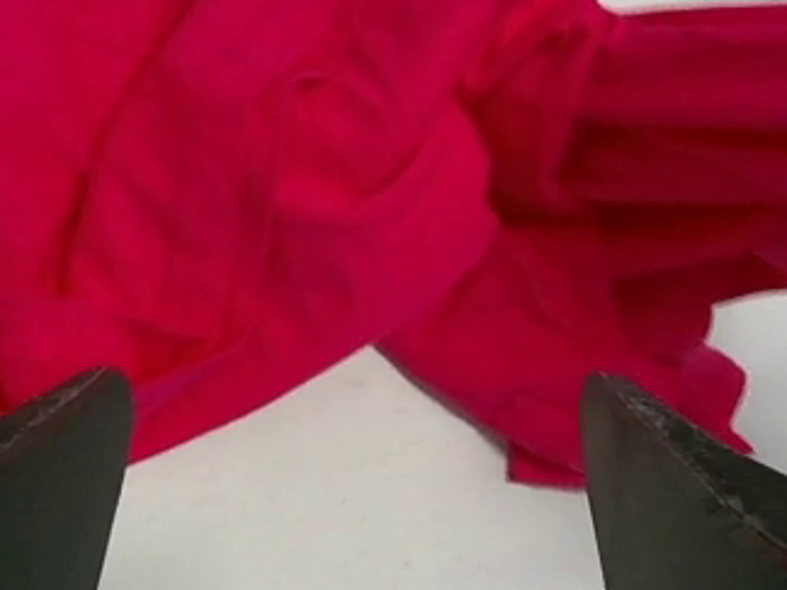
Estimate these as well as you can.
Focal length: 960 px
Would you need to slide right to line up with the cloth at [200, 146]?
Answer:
No.
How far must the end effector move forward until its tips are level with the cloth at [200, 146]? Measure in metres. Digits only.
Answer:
0.147
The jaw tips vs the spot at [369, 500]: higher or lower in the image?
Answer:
Higher.
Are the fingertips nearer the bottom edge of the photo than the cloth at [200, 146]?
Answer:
Yes.
